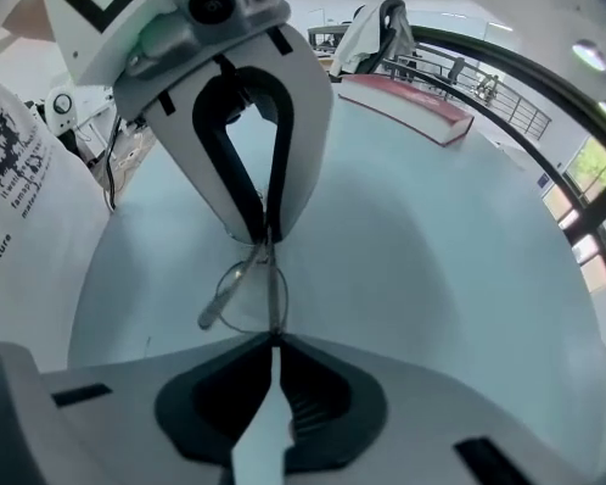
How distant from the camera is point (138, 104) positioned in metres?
0.061

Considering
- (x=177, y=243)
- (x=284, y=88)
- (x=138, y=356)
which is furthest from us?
(x=177, y=243)

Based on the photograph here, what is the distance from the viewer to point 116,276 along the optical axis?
141 millimetres

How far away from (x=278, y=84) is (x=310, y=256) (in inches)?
4.88

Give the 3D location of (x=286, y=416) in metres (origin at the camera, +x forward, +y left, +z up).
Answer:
(0.094, 0.008, -0.116)

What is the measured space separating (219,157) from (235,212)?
1.19 inches

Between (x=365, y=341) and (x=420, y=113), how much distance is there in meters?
0.379

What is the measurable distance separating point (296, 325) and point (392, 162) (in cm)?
23.9

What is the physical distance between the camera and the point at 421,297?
0.138m

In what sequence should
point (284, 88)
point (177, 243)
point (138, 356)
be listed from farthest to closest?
point (177, 243)
point (138, 356)
point (284, 88)

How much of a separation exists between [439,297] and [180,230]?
0.847ft

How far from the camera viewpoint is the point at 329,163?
22.9cm

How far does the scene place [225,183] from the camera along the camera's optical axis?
88 mm

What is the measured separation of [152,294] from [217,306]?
2.83 inches

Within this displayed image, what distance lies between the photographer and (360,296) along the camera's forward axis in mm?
139

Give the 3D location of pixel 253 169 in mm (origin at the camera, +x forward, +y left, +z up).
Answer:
(223, 62, 94)

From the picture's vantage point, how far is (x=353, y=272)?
15.0 cm

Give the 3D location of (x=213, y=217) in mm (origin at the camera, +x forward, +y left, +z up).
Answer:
(181, 95, 27)

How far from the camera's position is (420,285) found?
0.471 ft

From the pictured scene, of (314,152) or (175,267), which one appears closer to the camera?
(314,152)

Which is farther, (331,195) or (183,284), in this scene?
(331,195)

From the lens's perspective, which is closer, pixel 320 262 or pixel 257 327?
pixel 257 327

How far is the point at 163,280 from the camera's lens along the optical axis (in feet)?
0.464
